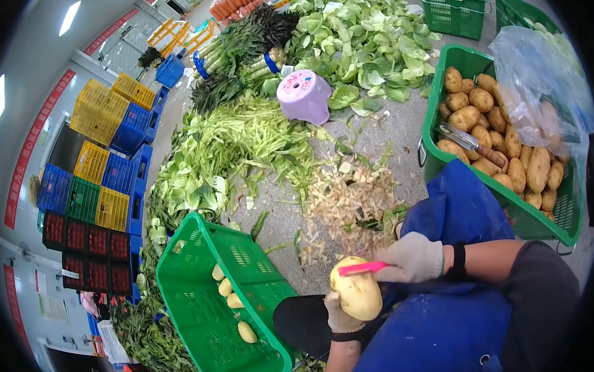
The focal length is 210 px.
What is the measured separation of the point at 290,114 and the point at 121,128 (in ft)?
7.906

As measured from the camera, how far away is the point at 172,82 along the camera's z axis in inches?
93.27

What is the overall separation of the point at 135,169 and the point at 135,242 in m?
0.938

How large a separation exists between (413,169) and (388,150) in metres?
0.135

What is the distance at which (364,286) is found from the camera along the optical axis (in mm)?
276

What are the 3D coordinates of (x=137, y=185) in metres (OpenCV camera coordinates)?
(-1.812, 0.012, 1.814)

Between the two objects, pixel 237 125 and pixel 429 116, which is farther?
pixel 237 125

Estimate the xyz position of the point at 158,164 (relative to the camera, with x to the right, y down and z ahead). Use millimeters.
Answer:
(-1504, -228, 1848)

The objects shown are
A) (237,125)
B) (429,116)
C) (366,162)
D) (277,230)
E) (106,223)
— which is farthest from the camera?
(106,223)

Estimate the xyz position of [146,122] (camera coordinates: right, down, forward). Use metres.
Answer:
(-2.106, -0.872, 2.190)

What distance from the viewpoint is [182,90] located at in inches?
86.12

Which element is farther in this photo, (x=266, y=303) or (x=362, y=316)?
(x=266, y=303)

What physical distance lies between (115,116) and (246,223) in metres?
2.373

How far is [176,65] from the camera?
7.670 feet

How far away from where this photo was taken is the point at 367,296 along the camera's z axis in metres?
0.271

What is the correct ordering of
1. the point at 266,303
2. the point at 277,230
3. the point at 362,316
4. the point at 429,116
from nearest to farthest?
the point at 362,316
the point at 429,116
the point at 266,303
the point at 277,230

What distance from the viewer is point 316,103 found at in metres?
0.907

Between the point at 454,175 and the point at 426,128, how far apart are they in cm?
15.9

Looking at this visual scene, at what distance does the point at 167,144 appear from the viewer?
6.123ft

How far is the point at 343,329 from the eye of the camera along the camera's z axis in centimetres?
30.8

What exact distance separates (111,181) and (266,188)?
200.2 cm

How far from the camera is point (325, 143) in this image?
972mm
